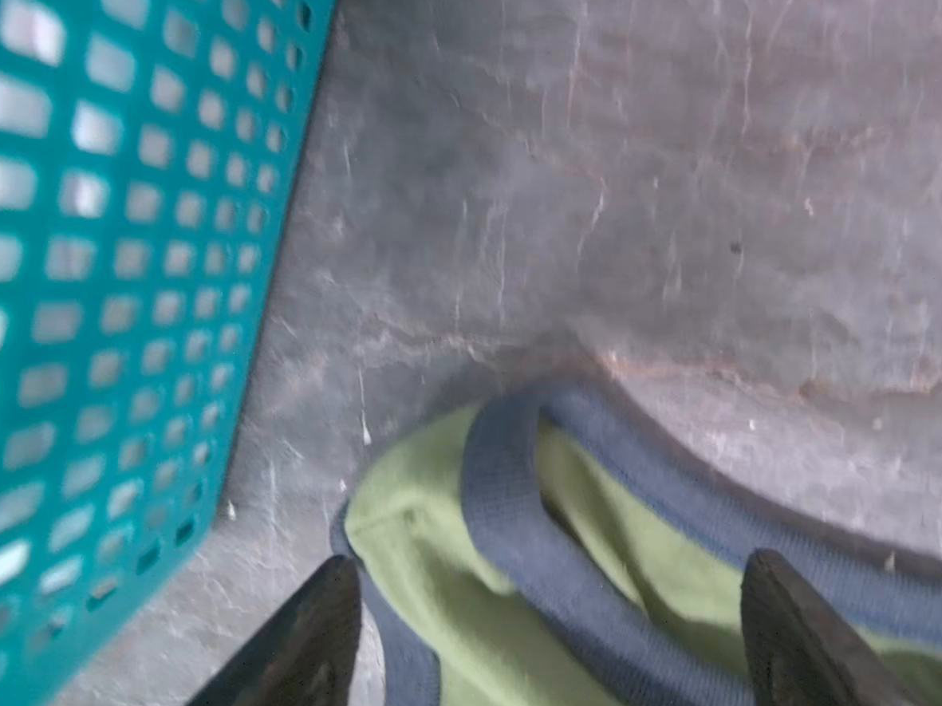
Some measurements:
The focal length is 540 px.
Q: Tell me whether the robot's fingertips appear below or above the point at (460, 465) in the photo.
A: below
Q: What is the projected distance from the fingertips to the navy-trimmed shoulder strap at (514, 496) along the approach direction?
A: 3.6 centimeters
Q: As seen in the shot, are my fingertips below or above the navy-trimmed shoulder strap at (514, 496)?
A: below
